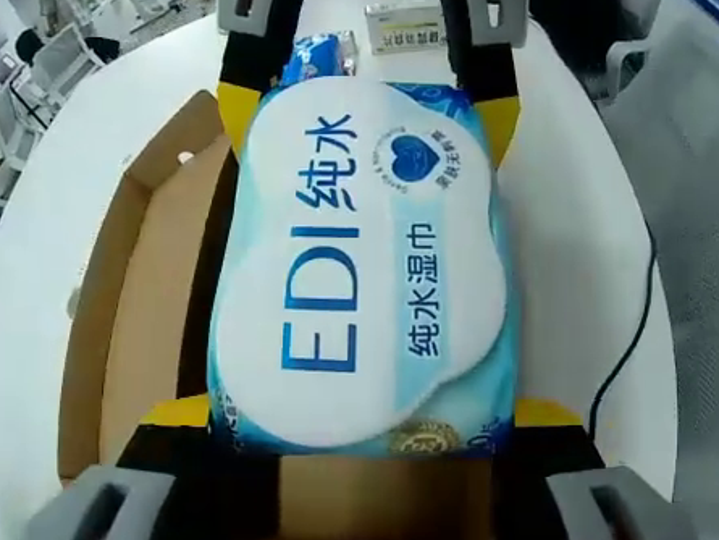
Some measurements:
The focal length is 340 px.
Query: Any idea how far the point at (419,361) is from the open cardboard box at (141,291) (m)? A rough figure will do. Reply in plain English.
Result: ~0.23 m
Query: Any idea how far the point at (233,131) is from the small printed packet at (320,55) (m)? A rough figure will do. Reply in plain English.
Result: ~0.23 m
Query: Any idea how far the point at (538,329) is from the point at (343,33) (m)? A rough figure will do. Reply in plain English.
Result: ~0.39 m
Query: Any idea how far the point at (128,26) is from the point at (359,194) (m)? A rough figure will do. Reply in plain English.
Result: ~4.35 m
